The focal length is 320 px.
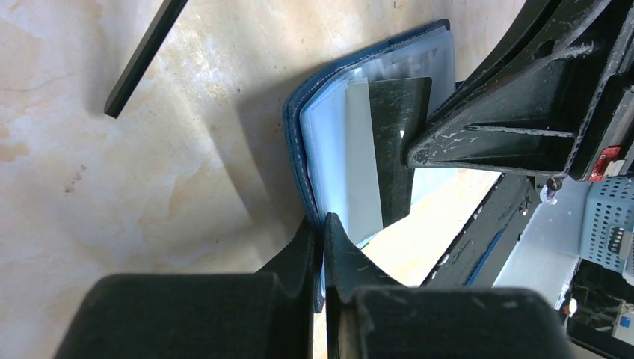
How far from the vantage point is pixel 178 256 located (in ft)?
0.387

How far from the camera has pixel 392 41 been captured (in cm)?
17.1

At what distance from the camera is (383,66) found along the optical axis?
0.518 feet

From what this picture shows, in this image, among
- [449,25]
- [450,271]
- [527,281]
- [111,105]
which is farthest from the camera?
[527,281]

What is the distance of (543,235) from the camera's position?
0.491 metres

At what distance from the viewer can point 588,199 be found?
2.208ft

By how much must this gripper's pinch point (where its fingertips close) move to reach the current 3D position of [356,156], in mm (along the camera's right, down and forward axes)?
(16, -30, 8)

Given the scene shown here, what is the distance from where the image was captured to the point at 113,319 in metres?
0.031

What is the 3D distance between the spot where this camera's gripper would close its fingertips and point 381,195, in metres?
0.044

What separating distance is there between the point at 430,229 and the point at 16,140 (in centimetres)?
23.8

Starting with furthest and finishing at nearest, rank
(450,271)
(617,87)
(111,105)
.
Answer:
1. (450,271)
2. (617,87)
3. (111,105)

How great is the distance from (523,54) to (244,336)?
16.9cm

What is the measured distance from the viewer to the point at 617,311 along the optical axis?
5.687 meters

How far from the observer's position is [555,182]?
0.409m

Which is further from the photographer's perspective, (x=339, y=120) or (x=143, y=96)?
(x=339, y=120)

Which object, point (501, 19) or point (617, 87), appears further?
point (501, 19)

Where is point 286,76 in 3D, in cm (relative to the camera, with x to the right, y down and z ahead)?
(-1.5, -4.2, 13.3)

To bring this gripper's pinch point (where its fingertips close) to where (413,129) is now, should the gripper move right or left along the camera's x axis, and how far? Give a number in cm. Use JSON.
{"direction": "right", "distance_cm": 5.0}

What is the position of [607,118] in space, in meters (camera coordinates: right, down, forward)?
(0.124, -0.027, 0.139)

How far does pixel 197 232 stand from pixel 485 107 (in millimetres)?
145

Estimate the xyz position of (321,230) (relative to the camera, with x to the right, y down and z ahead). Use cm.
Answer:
(0.0, 1.9, 12.0)

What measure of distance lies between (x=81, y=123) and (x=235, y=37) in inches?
2.25

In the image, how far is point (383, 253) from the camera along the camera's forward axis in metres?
0.212

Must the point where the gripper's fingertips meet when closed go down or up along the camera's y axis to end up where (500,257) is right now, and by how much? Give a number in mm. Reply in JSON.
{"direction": "down", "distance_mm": 70}

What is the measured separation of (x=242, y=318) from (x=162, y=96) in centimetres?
9.3

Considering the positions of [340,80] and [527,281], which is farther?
[527,281]
